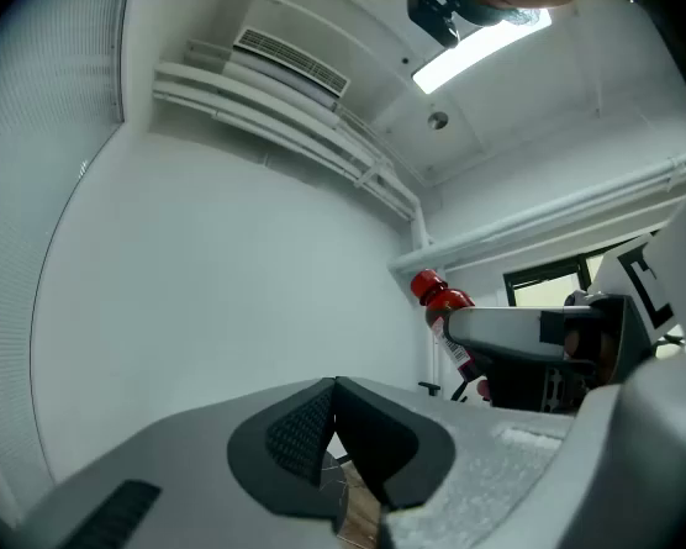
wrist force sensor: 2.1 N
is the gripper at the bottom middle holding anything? no, i can't see anything held between its dark fingers.
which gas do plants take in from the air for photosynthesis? plants take in carbon dioxide for photosynthesis.
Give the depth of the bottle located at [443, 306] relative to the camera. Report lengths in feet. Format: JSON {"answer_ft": 0.5}
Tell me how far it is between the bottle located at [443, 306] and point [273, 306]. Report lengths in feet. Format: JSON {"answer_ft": 4.2}
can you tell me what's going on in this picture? it's a wide, tilted wrist-camera view of a white room with pipes along the walls, a dark gripper at the bottom, and another gripper with a red-capped bottle on the right.
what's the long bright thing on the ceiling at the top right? a ceiling light
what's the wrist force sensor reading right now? the wrist force sensor reads 2.1 N.
